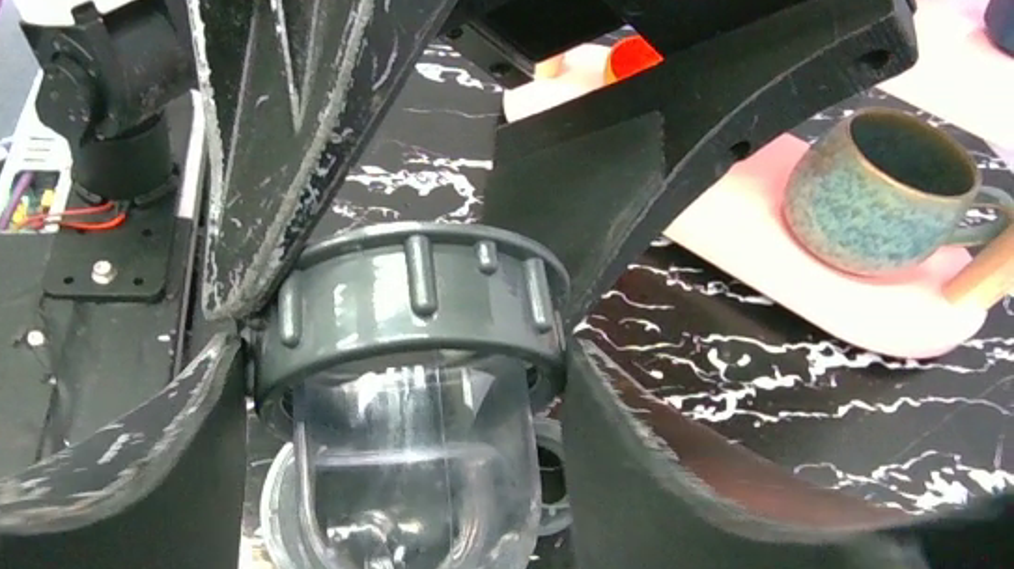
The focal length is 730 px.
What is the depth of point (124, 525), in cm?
6.8
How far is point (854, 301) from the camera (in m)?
0.501
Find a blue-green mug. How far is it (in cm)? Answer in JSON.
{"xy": [884, 193], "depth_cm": 45.8}
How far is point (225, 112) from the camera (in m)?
0.138
